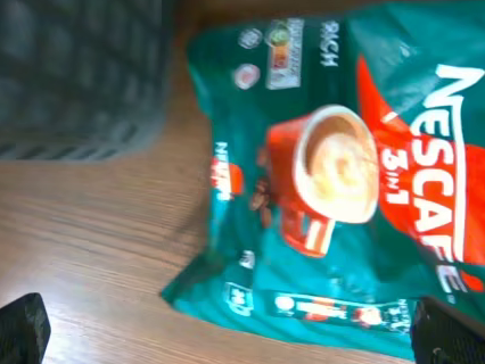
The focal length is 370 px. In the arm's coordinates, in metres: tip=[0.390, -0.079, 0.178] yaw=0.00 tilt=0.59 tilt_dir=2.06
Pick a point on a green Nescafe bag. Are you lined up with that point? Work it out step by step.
Green Nescafe bag: at (392, 109)
Spot straight below the gripper: (288, 261)
Gap right in the image ≈ 0.054 m
Gap up in the image ≈ 0.080 m
Image right, in the arm's axes = (cos(yaw), sin(yaw)) = (cos(0.00), sin(0.00)) = (1.000, 0.000)
Image up, in the arm's axes = (-sin(yaw), cos(yaw)) = (0.000, 1.000)
Move = gap right × image right + gap up × image up = 0.054 × (1.000, 0.000) + 0.080 × (0.000, 1.000) = (0.054, 0.080) m
Target = tip + move = (0.390, -0.079) + (0.054, 0.080) = (0.444, 0.001) m
Distance to move = √(0.054² + 0.080²) = 0.097 m
Lined up (within 0.02 m)? 0.097 ≥ 0.02, so no
